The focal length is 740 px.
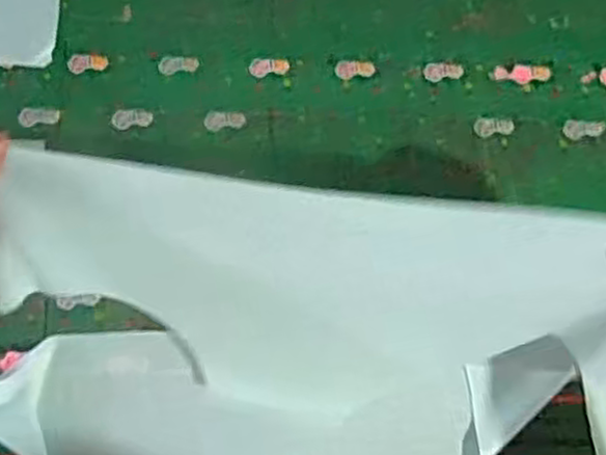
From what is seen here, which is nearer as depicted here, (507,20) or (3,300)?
(3,300)

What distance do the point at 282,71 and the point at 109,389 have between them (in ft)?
0.984

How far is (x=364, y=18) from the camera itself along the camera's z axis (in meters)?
0.675

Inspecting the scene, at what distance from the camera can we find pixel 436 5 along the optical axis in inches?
27.28

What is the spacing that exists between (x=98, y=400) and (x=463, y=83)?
0.405 metres

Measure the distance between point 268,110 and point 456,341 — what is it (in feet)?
0.781

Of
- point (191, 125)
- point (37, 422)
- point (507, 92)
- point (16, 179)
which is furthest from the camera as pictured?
point (507, 92)

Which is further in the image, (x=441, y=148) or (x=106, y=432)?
(x=441, y=148)

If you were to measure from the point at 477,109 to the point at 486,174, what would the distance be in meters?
0.057

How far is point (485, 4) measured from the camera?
27.71 inches

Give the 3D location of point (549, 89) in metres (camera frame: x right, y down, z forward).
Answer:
(0.205, -0.116, 0.688)

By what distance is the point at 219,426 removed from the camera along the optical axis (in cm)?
53.4

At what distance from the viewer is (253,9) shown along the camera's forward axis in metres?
0.654

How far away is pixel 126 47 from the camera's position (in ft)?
2.044

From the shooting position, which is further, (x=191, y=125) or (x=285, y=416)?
(x=191, y=125)

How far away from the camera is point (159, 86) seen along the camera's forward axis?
24.23 inches

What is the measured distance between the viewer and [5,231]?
0.458 m

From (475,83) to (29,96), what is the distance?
380mm

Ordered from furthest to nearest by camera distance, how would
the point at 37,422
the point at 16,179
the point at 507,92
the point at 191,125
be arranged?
the point at 507,92, the point at 191,125, the point at 37,422, the point at 16,179

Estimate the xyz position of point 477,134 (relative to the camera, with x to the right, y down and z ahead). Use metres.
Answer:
(0.141, -0.077, 0.659)

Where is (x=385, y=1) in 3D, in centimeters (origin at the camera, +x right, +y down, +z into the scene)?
(6.8, -19.9, 68.6)

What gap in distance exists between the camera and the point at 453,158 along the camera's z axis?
2.132 ft

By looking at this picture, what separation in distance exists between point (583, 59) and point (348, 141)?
22.4 centimetres
